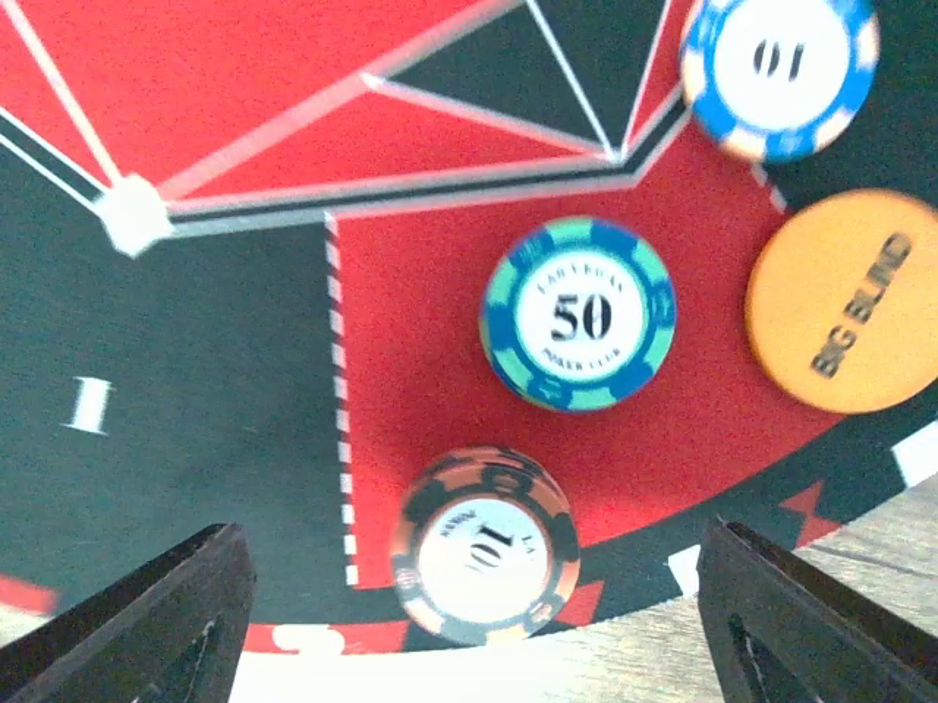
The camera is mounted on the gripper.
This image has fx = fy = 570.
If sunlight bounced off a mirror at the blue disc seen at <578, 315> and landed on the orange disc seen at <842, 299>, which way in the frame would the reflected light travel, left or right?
Right

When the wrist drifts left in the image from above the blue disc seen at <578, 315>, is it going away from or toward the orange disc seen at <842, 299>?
Away from

